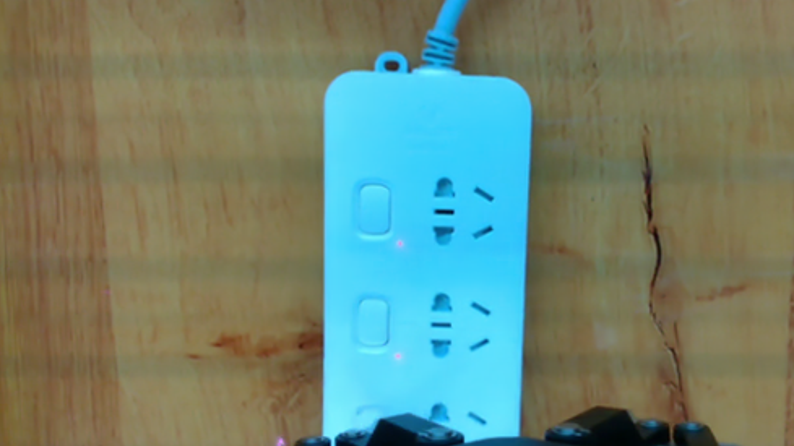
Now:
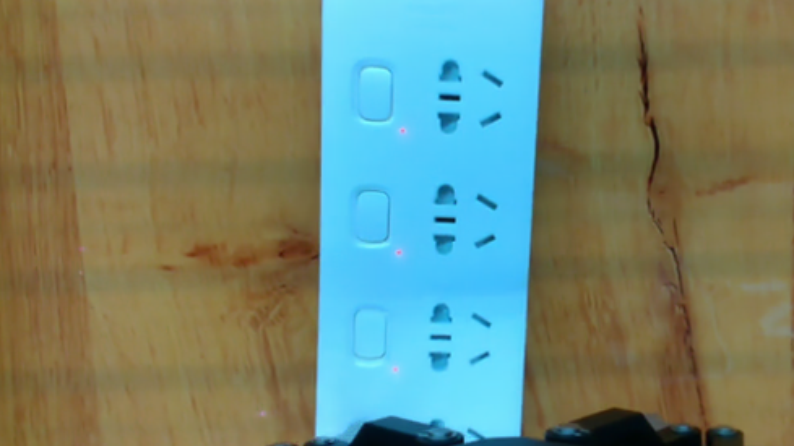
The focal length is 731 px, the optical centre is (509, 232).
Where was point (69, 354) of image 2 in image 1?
[100, 433]
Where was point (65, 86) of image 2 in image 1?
[103, 186]
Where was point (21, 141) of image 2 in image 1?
[60, 236]
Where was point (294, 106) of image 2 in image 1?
[317, 208]
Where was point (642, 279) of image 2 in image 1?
[642, 377]
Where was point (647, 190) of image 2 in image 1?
[649, 294]
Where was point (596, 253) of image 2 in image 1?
[599, 352]
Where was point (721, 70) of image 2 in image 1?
[722, 184]
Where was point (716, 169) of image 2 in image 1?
[716, 276]
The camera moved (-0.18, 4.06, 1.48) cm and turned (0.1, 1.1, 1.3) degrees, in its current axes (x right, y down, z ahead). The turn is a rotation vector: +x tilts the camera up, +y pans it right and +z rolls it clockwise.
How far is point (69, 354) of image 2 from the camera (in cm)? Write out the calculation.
Match in image 1: (100, 433)
Lens distortion: small
With the camera's turn undone = (100, 433) rotated by (-0.1, -1.1, -1.3) degrees = (86, 446)
Disparity in y = 446 - 354 = 92 px
Pixels from centre = 446 - 232 = 214 px
Depth = (focal length * move down - pixels from centre * move ahead) / disparity = (731 * 4.06 - 214 * 1.48) / 92 = (2967.86 - 316.72) / 92 = 2651.14 / 92 = 28.8 cm
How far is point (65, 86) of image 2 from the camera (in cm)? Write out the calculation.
Match in image 1: (103, 186)
Lens distortion: small
With the camera's turn undone = (103, 186) rotated by (-0.1, -1.1, -1.3) degrees = (84, 196)
Disparity in y = 196 - 86 = 110 px
Pixels from centre = 196 - 232 = -36 px
Depth = (focal length * move down - pixels from centre * move ahead) / disparity = (731 * 4.06 - (-36) * 1.48) / 110 = (2967.86 - (-53.28)) / 110 = 3021.14 / 110 = 27.5 cm
